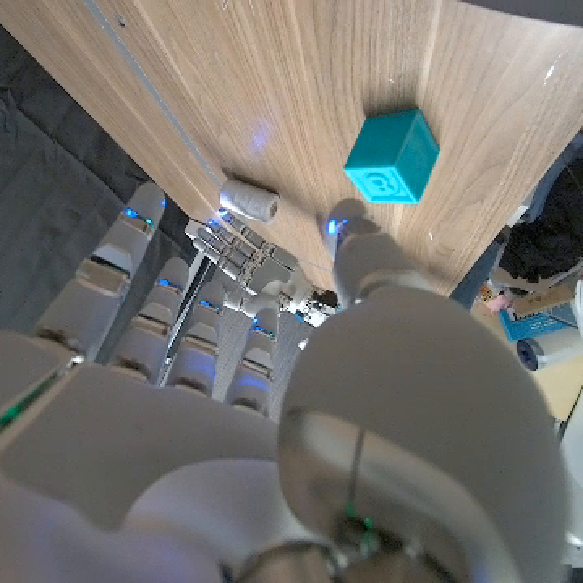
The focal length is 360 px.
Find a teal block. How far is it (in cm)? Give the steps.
Position in the image: (394, 156)
Edges: (357, 140), (431, 172)
Apparent span = sqrt((431 - 357)**2 + (172 - 140)**2) = 81 px
Actual span ~ 7.3 cm
Distance = focal length * actual span / apparent span = 360 * 7.3 / 81 = 32.4 cm
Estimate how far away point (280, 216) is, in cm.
70.2
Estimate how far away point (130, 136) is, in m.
0.704
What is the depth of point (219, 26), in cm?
33.0
